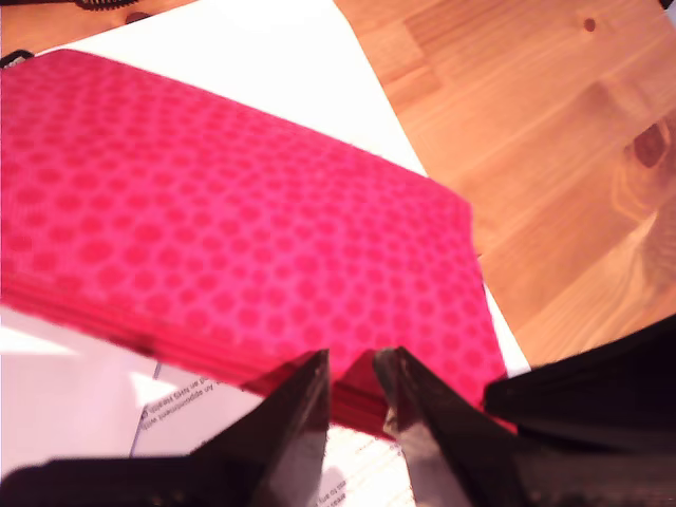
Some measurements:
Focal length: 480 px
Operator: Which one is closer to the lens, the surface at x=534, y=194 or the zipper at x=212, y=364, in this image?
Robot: The zipper at x=212, y=364 sits closer.
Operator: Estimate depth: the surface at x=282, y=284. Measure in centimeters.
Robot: It's roughly 14.6 cm from the lens.
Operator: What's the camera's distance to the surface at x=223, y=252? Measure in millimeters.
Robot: It's 148 mm away.
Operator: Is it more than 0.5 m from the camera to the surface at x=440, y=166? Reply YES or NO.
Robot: NO
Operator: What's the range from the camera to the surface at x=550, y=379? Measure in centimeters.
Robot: Depth: 14.1 cm.
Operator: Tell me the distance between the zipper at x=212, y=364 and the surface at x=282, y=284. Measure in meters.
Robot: That's roughly 0.031 m.
